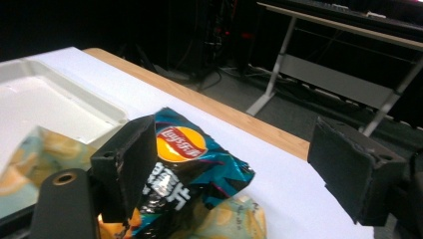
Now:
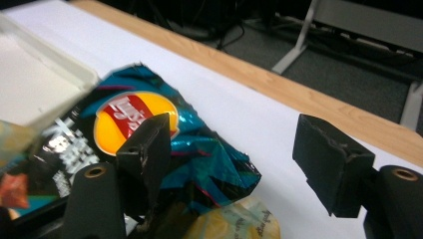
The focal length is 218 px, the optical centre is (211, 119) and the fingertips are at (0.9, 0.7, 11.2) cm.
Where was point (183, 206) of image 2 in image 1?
[203, 200]
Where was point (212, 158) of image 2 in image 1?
[226, 166]
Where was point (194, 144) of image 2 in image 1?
[216, 157]
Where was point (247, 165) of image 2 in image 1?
[247, 168]
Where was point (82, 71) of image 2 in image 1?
[111, 109]
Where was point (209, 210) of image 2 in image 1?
[219, 202]
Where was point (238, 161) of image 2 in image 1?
[241, 167]
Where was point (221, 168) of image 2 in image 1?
[231, 171]
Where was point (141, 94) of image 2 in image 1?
[179, 127]
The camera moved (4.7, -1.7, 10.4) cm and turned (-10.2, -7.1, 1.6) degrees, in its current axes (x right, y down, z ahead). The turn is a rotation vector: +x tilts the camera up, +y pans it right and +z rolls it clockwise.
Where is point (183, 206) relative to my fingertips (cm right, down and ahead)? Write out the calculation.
Same point in image 1: (203, 200)
Lens distortion: small
Corrected for the turn = (203, 200) rotated by (10.2, 7.1, -1.6) degrees = (232, 158)
Disparity in x = 232 - 183 = 49 px
Pixels from centre = 232 - 211 = 21 px
Depth = (focal length * move right - pixels from centre * move ahead) / disparity = (218 * 4.7 - 21 * 10.4) / 49 = (1024.6 - 218.4) / 49 = 806.2 / 49 = 16.5 cm
Right of the camera = (x - centre x) * depth / focal length = (183 - 211) * 16.5 / 218 = -2.1 cm
Down from the camera = (y - centre y) * depth / focal length = (206 - 119) * 16.5 / 218 = 6.6 cm
Offset = (right, down, depth) - fingertips = (-2.1, 6.6, 16.5) - (0.9, 0.7, 11.2) = (-3.0, 5.9, 5.3) cm
Between the fingers? no
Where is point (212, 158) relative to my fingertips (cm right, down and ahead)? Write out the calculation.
Same point in image 1: (226, 166)
Lens distortion: small
Corrected for the turn = (226, 166) rotated by (10.2, 7.1, -1.6) degrees = (254, 126)
Disparity in x = 254 - 212 = 42 px
Pixels from centre = 254 - 211 = 43 px
Depth = (focal length * move right - pixels from centre * move ahead) / disparity = (218 * 4.7 - 43 * 10.4) / 42 = (1024.6 - 447.2) / 42 = 577.4 / 42 = 13.7 cm
Right of the camera = (x - centre x) * depth / focal length = (212 - 211) * 13.7 / 218 = 0.1 cm
Down from the camera = (y - centre y) * depth / focal length = (158 - 119) * 13.7 / 218 = 2.5 cm
Offset = (right, down, depth) - fingertips = (0.1, 2.5, 13.7) - (0.9, 0.7, 11.2) = (-0.8, 1.8, 2.5) cm
Between the fingers? no
